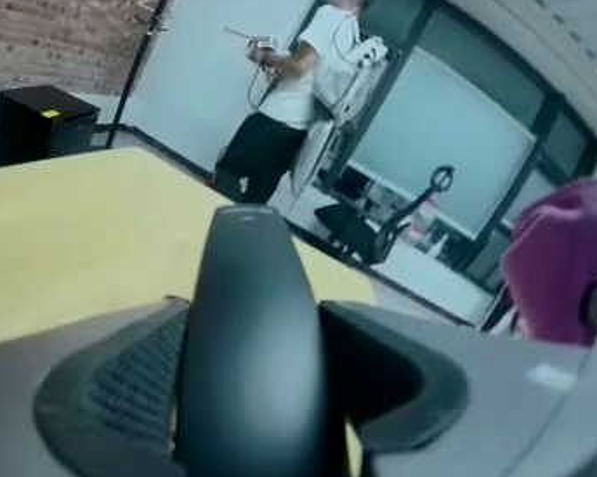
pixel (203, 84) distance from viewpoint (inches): 76
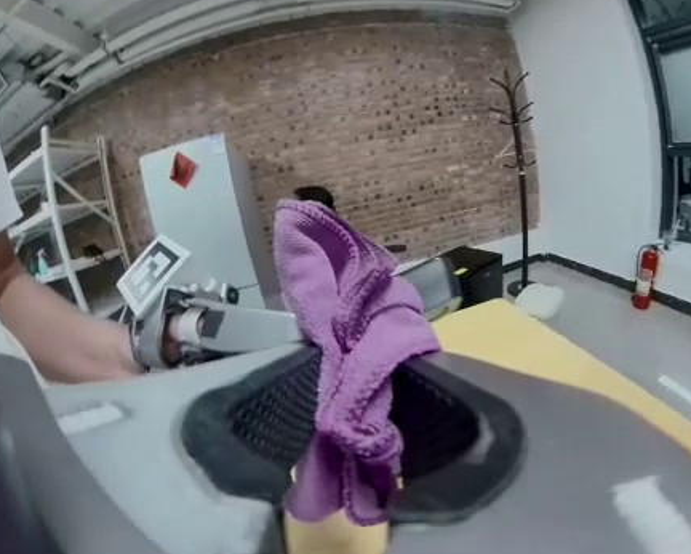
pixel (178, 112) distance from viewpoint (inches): 56
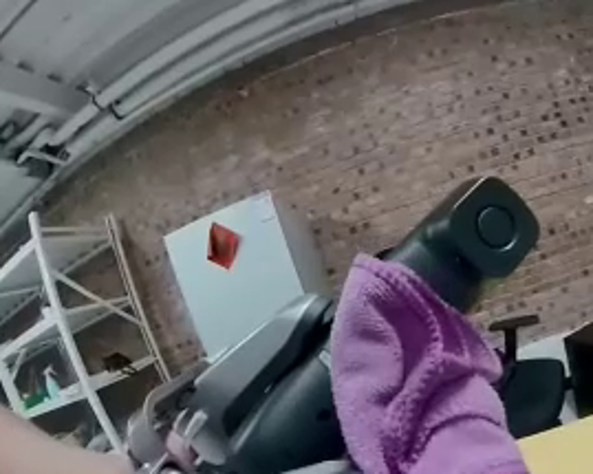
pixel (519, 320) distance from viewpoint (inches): 47
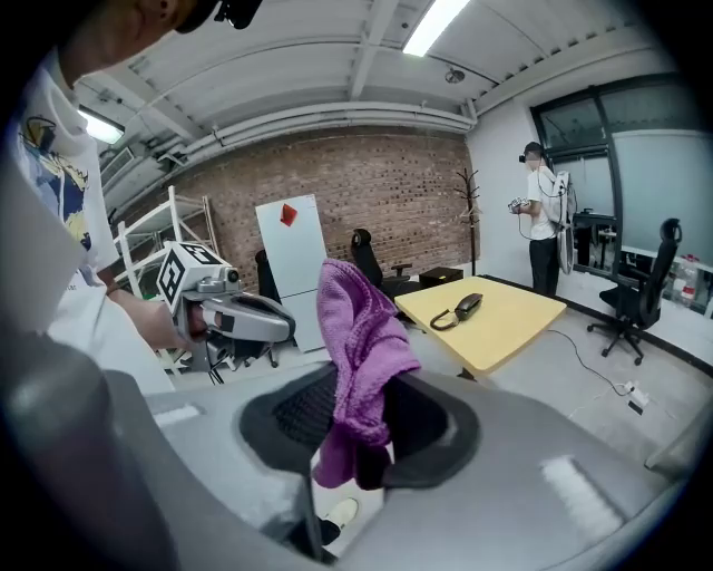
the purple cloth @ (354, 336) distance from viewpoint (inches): 4
